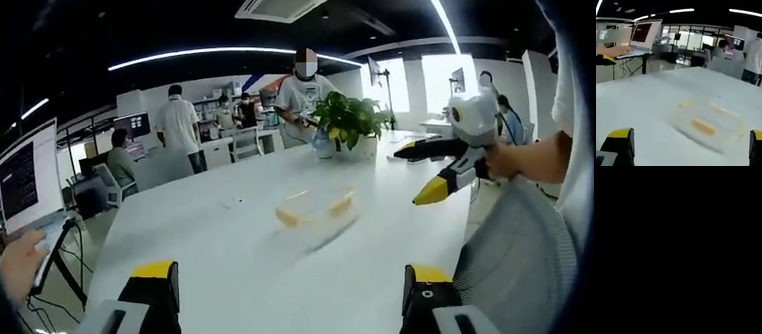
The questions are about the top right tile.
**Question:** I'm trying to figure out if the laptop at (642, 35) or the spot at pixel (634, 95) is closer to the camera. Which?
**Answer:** the spot at pixel (634, 95)

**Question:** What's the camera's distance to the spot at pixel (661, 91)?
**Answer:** 52.6 centimetres

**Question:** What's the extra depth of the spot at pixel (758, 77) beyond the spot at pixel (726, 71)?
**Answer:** 72.0 centimetres

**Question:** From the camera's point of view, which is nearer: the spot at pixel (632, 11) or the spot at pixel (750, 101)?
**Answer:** the spot at pixel (750, 101)

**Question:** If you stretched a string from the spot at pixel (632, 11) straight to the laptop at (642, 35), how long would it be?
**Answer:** 503.6 centimetres

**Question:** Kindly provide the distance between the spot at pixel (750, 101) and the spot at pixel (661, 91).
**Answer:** 50.6 centimetres

